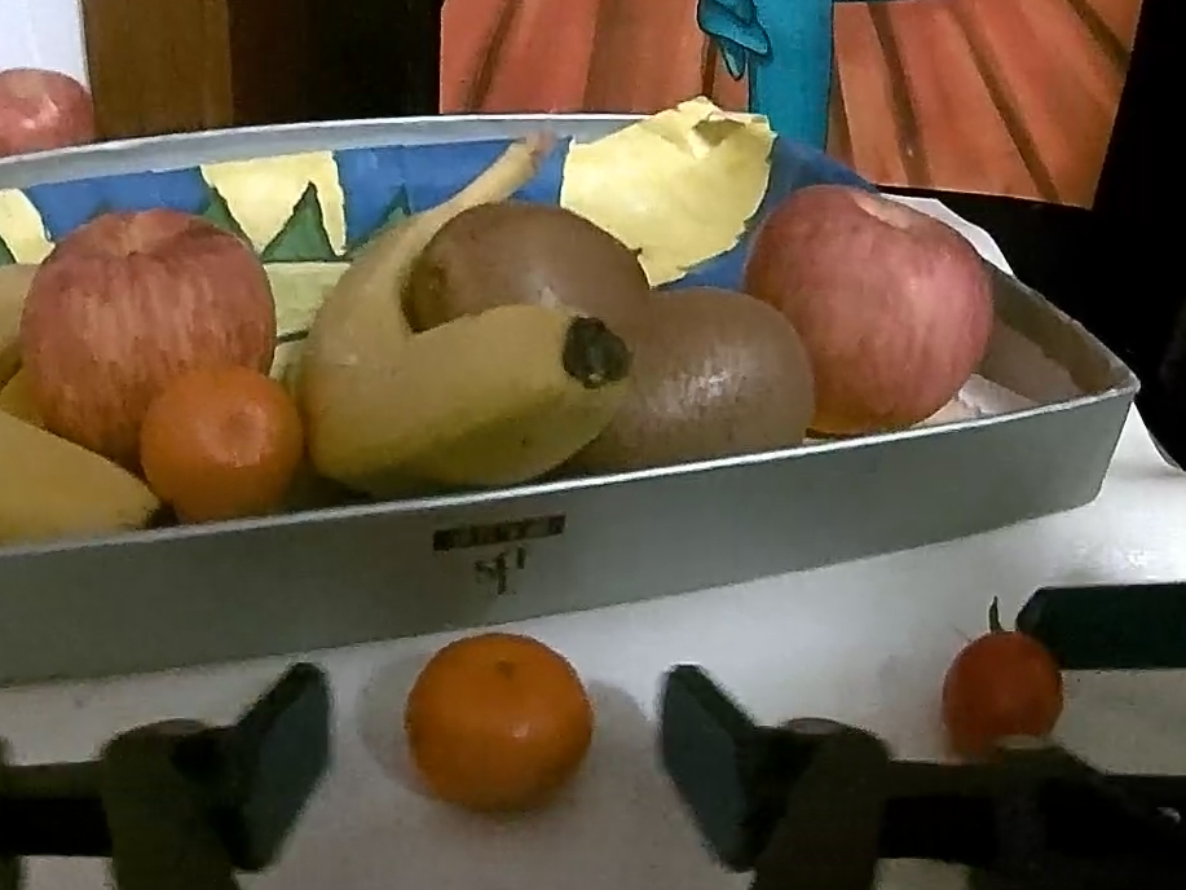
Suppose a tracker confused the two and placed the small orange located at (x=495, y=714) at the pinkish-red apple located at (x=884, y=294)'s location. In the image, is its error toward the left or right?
Right.
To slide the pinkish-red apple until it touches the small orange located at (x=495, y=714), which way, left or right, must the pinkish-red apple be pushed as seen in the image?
Left.
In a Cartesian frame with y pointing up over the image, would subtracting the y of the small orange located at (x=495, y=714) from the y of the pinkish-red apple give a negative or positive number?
Positive.
